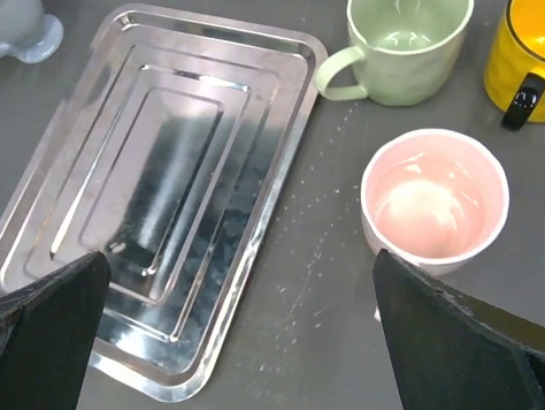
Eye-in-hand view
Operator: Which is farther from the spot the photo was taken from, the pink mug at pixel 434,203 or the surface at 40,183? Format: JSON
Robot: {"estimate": "surface at 40,183"}
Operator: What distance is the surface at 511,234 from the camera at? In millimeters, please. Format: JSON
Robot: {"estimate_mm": 352}
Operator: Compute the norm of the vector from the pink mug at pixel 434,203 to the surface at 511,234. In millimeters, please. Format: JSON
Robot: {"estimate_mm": 61}
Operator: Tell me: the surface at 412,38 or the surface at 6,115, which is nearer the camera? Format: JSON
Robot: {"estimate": "surface at 412,38"}
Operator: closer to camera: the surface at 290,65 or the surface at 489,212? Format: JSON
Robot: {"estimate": "surface at 489,212"}
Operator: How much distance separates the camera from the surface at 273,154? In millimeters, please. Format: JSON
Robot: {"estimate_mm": 406}
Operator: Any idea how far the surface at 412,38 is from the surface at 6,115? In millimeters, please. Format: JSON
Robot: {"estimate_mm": 429}
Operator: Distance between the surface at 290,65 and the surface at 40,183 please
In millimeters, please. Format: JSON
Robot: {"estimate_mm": 276}
